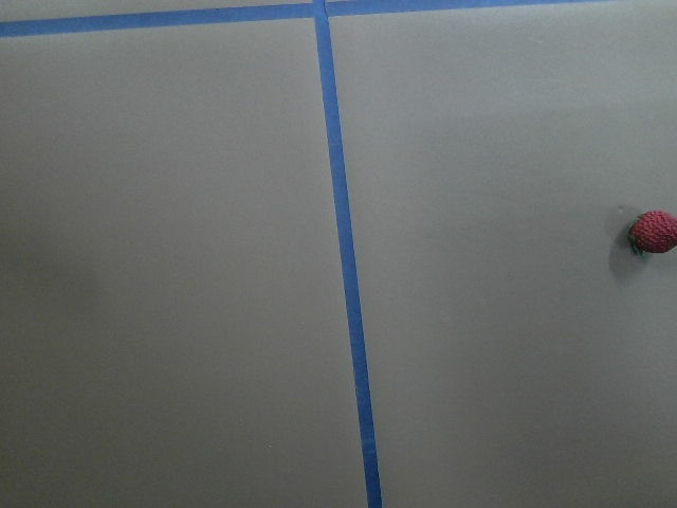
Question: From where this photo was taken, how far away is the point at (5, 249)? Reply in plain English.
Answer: Approximately 31.3 centimetres.

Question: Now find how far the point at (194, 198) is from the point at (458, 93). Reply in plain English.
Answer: 19.6 centimetres

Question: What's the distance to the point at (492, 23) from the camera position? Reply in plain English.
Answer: It's 34.8 centimetres away.

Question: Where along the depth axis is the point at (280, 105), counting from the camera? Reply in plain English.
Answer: Around 33.2 centimetres.

